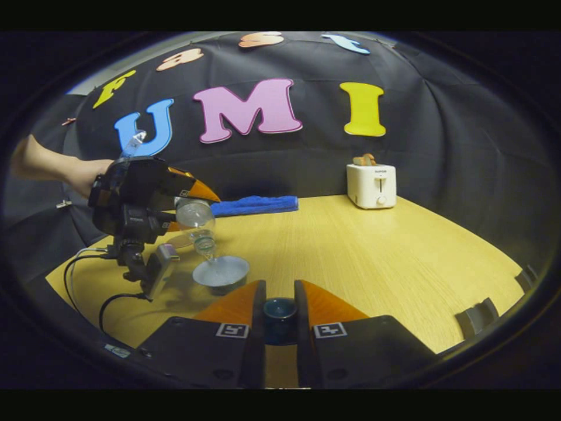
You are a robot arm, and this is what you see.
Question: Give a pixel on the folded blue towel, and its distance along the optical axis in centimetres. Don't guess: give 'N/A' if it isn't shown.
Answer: [254, 205], 68.1 centimeters

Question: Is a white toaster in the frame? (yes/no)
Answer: yes

